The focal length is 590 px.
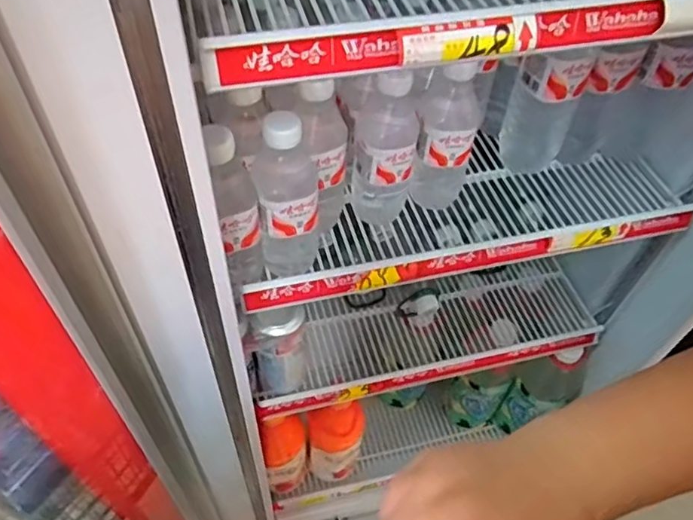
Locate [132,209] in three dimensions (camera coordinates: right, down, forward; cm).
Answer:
(-13.5, -3.2, 36.6)

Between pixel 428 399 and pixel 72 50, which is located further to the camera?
pixel 428 399

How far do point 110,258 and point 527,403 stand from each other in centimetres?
72.8

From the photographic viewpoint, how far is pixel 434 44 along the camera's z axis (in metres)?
0.384

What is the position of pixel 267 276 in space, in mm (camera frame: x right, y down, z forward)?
(-80, 17, 587)

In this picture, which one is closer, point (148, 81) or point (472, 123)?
point (148, 81)

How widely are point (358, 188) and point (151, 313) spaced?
0.829ft

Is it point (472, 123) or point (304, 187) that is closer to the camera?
point (304, 187)

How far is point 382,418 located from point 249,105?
68.9 centimetres

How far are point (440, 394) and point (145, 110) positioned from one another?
0.833 m

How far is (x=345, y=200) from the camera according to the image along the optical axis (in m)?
0.640

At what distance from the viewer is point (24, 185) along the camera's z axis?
309 mm

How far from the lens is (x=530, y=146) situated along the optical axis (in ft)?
2.191

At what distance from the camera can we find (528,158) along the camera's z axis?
682mm

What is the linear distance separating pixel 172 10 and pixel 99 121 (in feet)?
0.246

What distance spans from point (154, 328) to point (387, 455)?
2.151 feet

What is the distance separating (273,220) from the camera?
518 mm

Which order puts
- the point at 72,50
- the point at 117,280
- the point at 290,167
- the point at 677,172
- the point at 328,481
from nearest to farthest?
the point at 72,50
the point at 117,280
the point at 290,167
the point at 677,172
the point at 328,481

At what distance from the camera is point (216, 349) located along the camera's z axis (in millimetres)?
514

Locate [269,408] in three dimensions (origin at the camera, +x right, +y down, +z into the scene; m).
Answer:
(-0.100, 0.192, 0.753)

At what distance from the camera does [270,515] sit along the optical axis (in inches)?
37.45

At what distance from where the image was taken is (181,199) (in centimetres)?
36.9

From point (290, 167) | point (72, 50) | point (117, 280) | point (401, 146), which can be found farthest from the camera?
point (401, 146)
